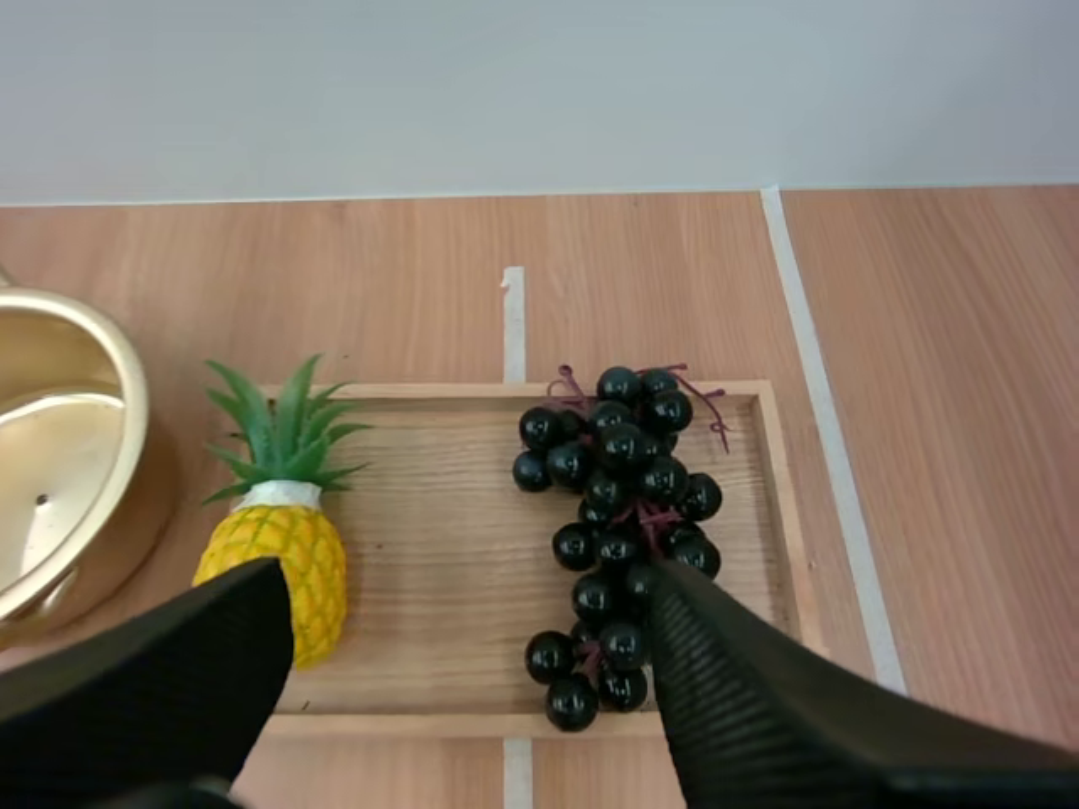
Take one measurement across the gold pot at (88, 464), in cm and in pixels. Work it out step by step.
Physical size ≈ 13.6 cm
Opposite edges: (87, 307), (87, 610)
Apparent size = 610 - 307 = 303 px
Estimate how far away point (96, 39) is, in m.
0.316
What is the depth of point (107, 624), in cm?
29.8
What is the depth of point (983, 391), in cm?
35.2
